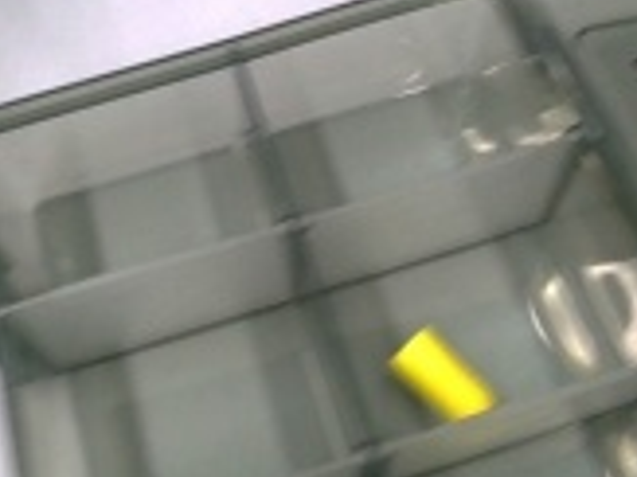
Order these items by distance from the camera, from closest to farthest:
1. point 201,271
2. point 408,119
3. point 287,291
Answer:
point 201,271 → point 287,291 → point 408,119

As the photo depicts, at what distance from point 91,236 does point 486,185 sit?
10.1 centimetres

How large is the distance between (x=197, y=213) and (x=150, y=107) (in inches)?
1.31

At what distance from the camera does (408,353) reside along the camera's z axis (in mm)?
190

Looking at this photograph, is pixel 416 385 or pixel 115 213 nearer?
pixel 416 385

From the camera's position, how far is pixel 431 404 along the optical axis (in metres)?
0.192

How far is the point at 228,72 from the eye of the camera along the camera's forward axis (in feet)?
0.649

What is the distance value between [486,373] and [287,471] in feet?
0.169

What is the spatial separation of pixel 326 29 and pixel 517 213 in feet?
0.204

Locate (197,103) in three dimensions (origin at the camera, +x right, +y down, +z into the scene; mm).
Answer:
(-30, -33, 204)

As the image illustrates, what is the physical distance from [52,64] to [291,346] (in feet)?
0.362

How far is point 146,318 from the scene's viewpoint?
0.191 meters

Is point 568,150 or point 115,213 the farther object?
point 115,213

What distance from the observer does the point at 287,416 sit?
0.652 feet

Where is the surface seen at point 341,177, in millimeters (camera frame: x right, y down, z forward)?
(6, -16, 225)

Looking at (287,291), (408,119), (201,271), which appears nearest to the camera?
(201,271)

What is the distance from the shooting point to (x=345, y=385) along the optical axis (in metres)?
0.201

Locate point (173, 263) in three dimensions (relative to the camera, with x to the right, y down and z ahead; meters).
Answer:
(-0.030, 0.005, 0.172)

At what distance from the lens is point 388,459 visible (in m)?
0.161

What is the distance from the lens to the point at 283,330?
0.678 ft

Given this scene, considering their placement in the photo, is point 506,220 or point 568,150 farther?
point 506,220

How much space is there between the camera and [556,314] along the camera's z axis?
0.679ft

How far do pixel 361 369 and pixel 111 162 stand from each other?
82 millimetres
